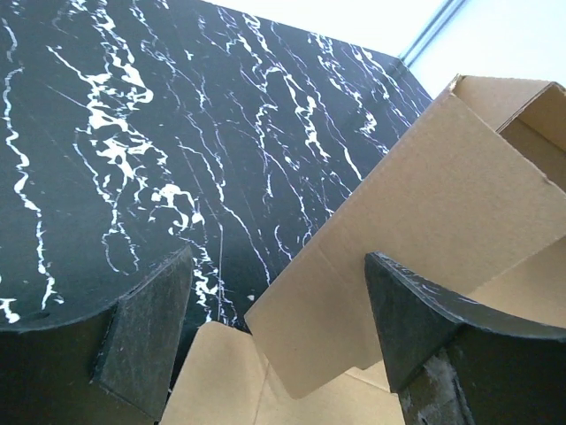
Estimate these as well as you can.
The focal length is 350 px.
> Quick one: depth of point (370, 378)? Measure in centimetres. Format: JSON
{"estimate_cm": 25.8}
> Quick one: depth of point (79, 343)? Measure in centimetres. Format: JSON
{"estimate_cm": 6.6}
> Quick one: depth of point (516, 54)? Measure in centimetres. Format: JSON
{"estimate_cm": 61.8}
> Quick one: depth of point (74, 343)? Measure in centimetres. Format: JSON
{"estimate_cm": 6.4}
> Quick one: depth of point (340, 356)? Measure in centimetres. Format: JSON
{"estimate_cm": 18.0}
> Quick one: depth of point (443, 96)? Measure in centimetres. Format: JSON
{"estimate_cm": 11.9}
